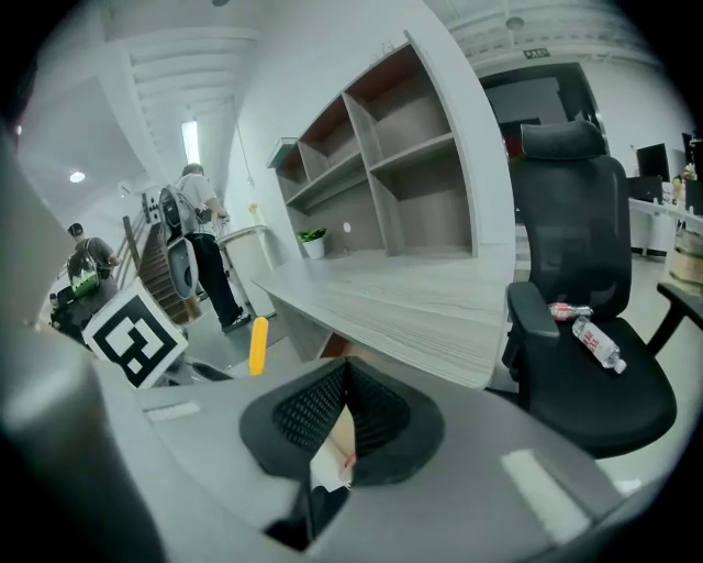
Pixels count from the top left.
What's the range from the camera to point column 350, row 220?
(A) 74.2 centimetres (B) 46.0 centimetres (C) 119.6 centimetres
(A)
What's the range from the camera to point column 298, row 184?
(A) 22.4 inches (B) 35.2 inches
(B)
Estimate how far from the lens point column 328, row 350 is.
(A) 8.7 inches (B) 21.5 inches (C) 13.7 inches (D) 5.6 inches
(C)
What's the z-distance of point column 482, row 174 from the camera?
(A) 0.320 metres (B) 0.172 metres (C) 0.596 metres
(A)
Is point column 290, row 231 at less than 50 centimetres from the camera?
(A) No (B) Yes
(A)
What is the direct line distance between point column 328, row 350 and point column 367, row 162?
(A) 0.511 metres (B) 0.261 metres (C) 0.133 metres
(A)
